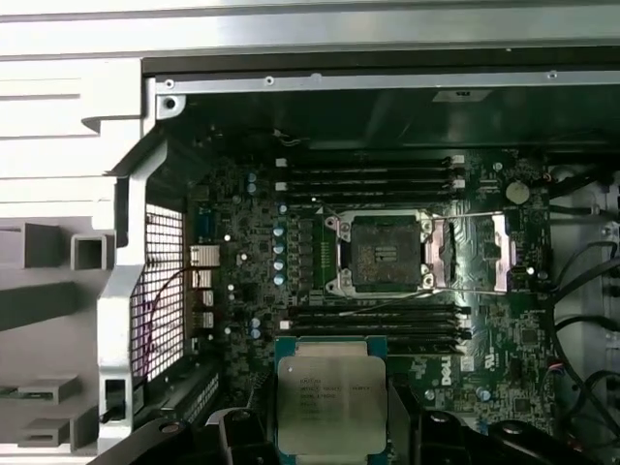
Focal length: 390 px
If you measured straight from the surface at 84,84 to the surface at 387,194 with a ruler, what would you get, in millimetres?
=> 233 mm.
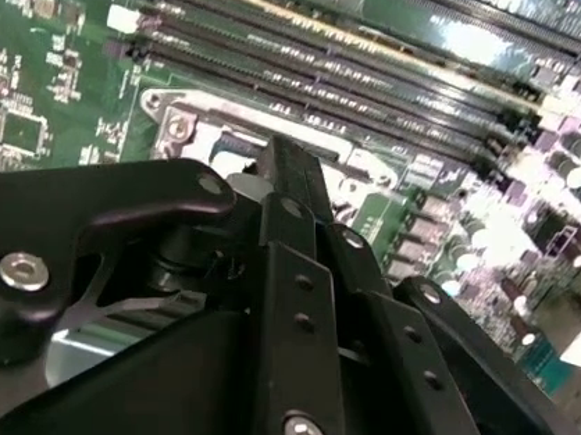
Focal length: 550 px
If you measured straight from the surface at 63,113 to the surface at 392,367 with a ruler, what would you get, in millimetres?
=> 168 mm.
